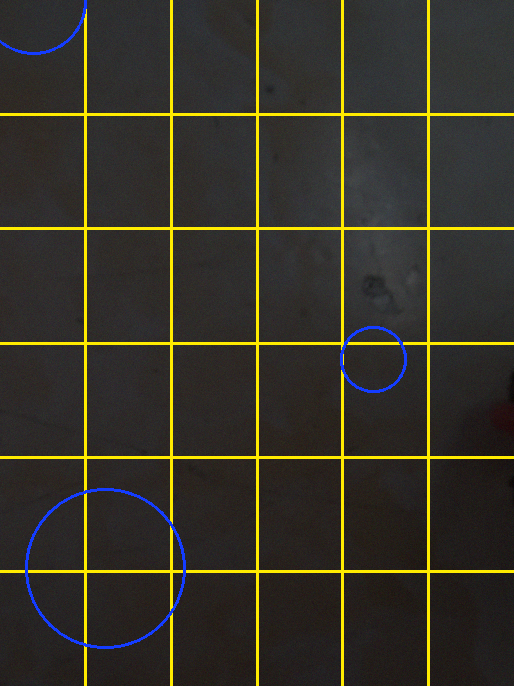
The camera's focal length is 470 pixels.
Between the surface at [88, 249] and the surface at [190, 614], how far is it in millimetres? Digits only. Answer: 77
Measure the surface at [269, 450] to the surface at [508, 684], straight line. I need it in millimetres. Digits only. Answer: 71
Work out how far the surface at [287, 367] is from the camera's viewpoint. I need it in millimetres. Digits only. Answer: 100
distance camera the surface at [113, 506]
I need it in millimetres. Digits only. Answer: 92
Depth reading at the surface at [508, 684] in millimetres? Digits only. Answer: 86
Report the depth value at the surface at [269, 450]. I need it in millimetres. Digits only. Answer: 96
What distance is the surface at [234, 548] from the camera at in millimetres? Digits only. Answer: 91
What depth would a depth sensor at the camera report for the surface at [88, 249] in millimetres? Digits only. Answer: 104
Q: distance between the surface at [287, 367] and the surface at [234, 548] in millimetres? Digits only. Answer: 39
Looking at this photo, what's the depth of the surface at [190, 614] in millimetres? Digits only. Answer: 87
